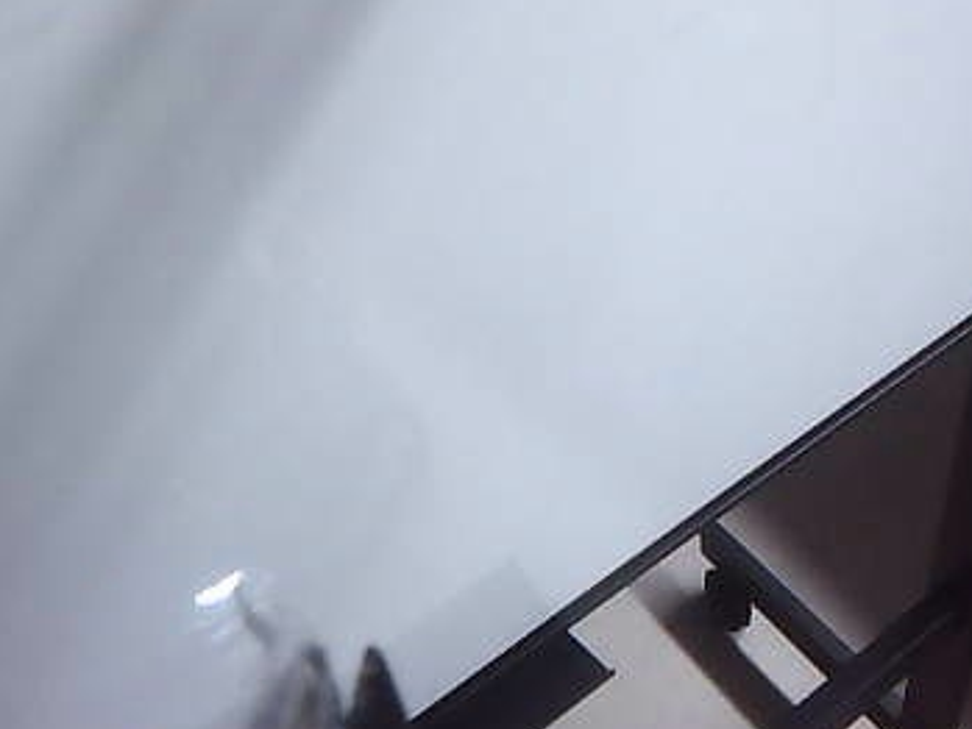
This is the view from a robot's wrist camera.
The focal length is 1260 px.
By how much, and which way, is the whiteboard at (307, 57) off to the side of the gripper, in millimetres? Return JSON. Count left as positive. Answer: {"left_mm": 32}
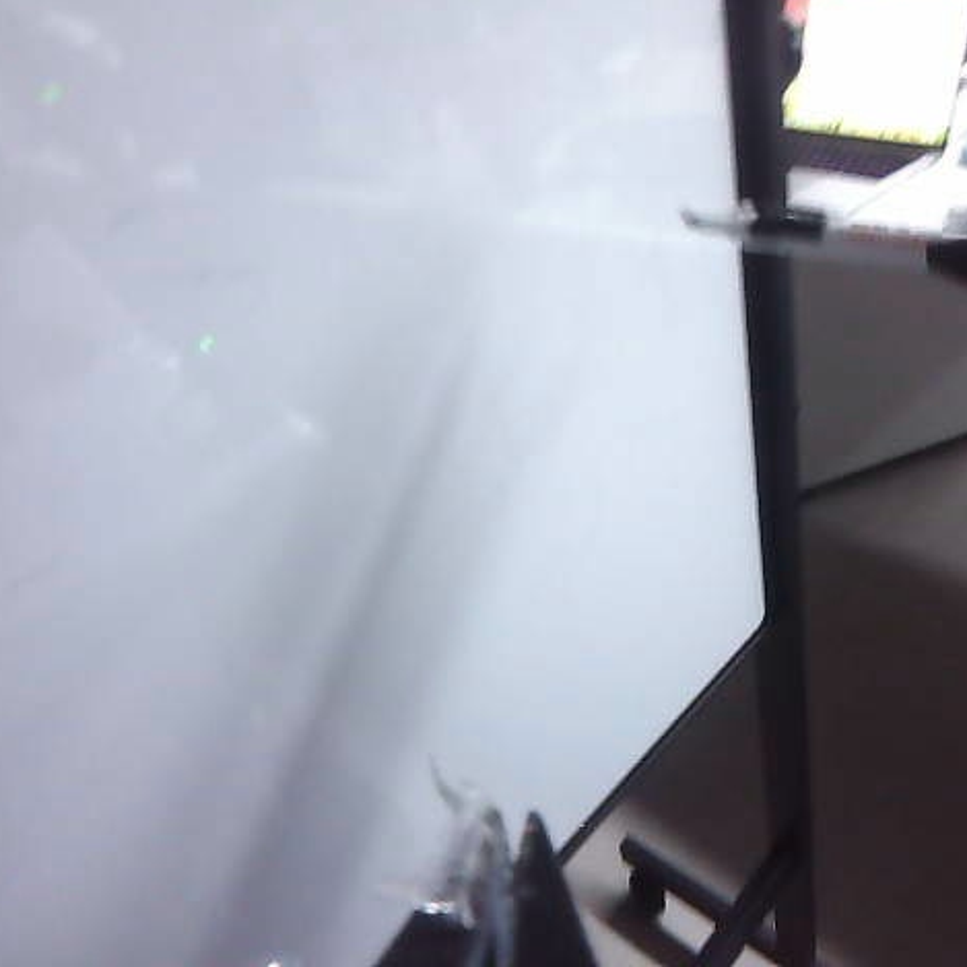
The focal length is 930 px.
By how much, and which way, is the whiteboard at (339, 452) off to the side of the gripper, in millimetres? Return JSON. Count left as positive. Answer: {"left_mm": 100}
